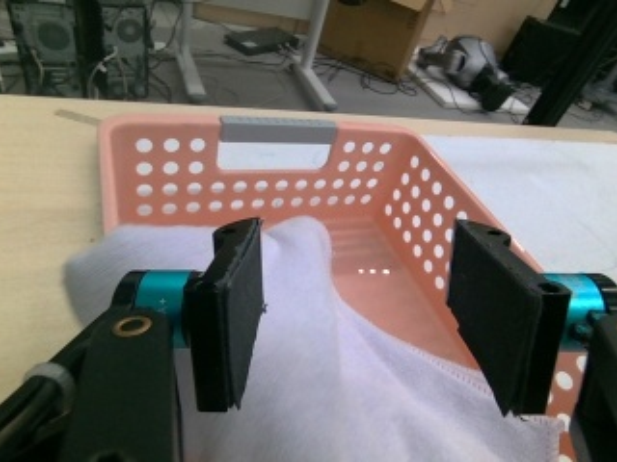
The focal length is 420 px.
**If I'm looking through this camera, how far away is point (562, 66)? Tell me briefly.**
1.404 m or so.

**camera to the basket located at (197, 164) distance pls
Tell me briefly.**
Roughly 0.261 m from the viewpoint.

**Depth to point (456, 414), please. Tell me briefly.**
Point (456, 414) sits about 0.235 m away.

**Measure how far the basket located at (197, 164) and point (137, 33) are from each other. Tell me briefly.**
~1.425 m

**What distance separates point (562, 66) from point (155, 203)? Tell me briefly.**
It comes to 1.588 m.

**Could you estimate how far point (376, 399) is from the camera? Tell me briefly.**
Its depth is about 0.221 m.

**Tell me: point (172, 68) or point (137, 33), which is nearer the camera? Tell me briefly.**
Point (137, 33) is nearer the lens.

